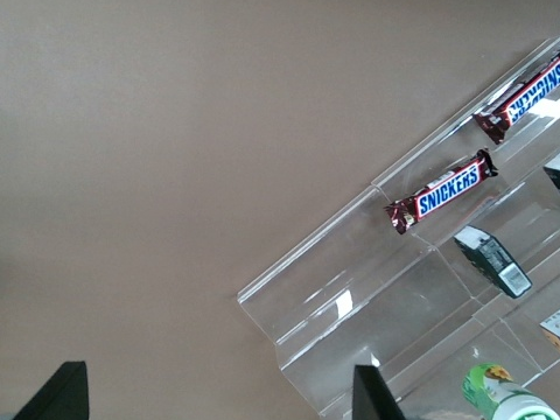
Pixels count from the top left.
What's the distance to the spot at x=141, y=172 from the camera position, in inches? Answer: about 23.4 inches
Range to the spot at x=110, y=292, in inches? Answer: about 24.1 inches
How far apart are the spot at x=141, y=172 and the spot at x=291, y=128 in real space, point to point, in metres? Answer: about 0.202 metres
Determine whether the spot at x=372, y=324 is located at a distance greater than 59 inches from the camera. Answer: no
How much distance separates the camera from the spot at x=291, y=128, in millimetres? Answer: about 593 millimetres
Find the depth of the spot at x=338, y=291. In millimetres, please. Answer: about 607 millimetres
